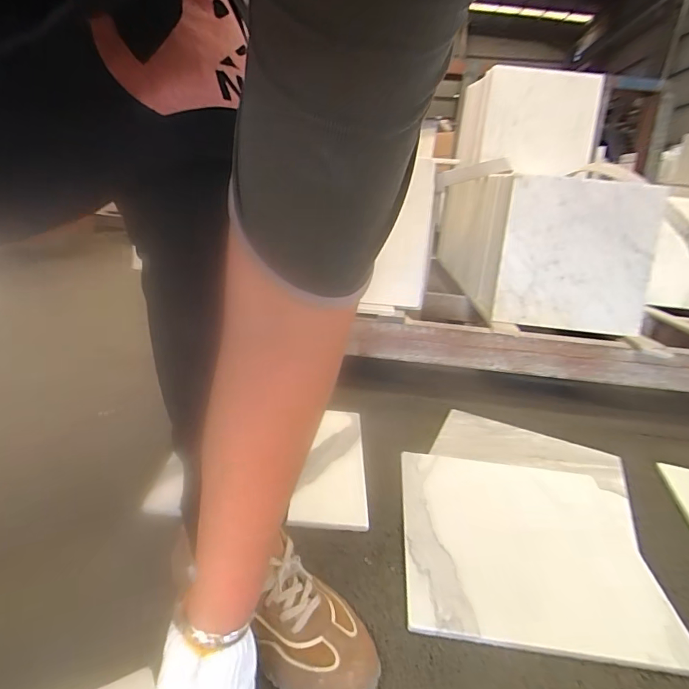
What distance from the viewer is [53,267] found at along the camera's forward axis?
715 millimetres

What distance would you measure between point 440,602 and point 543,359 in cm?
50.2

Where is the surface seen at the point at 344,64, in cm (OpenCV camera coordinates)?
(0.0, -11.4, 18.4)

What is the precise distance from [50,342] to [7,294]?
9.6cm

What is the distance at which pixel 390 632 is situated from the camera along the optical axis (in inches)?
19.11

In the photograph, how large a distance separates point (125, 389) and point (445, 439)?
1.775 feet

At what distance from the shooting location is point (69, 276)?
72.0 centimetres

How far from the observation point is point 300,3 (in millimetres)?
175

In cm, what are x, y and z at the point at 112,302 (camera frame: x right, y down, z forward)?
(-38.0, -7.0, 73.5)

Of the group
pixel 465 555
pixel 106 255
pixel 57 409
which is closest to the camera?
pixel 465 555

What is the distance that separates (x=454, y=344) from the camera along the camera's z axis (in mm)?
907

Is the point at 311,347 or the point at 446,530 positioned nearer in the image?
the point at 311,347

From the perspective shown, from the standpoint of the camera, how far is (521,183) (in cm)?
86.9

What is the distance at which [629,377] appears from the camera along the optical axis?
868 millimetres

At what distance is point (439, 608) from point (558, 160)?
1080 mm

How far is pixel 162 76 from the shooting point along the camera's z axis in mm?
277

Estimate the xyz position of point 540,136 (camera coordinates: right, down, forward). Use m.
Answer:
(0.499, -0.532, 1.173)

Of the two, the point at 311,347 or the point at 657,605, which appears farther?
the point at 657,605

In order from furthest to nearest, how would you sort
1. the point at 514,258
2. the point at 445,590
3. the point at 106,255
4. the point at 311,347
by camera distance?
1. the point at 514,258
2. the point at 106,255
3. the point at 445,590
4. the point at 311,347

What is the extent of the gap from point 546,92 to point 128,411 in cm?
123.8

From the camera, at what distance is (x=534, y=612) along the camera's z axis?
1.775ft

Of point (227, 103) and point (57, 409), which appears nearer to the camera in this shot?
point (227, 103)

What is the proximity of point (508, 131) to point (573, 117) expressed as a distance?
153 millimetres
